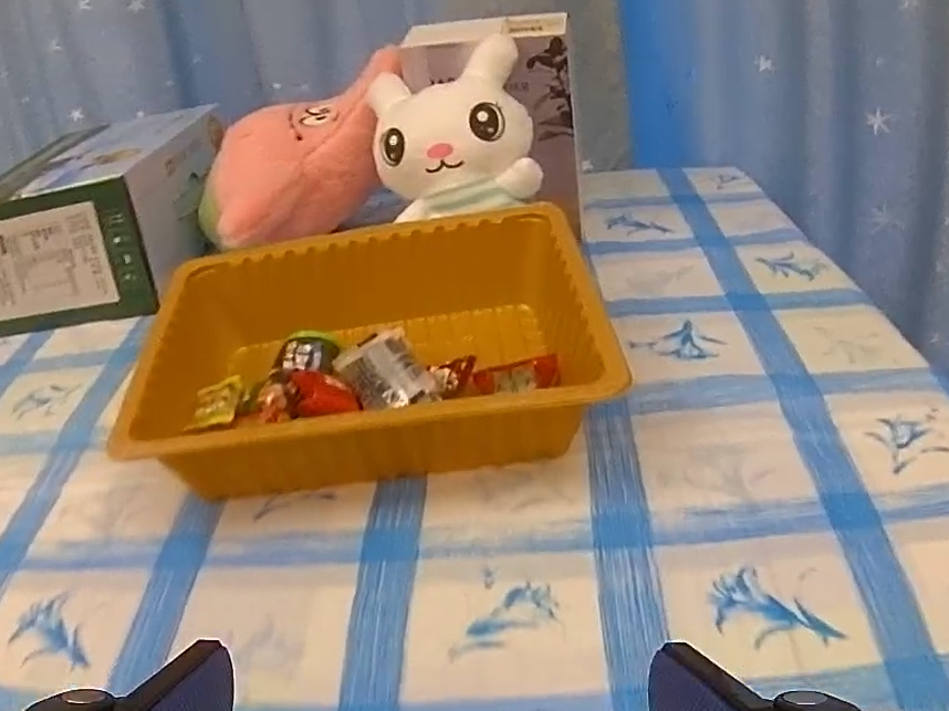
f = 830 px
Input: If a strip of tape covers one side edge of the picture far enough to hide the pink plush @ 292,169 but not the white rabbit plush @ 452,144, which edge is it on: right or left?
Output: left
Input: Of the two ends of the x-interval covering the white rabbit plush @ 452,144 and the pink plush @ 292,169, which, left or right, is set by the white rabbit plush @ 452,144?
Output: right
